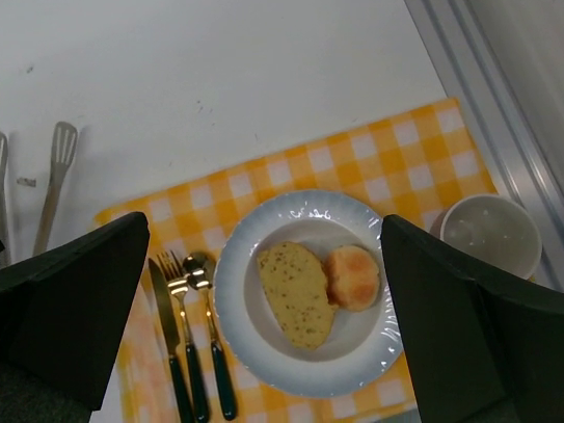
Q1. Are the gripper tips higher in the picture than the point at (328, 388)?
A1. Yes

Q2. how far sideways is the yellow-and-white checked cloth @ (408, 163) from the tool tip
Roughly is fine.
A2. 6 inches right

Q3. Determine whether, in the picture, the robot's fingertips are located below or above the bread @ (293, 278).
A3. Above

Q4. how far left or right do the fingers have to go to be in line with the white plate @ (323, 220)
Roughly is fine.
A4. 2 inches right

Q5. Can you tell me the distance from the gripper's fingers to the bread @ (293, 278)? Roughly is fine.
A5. About 11 inches

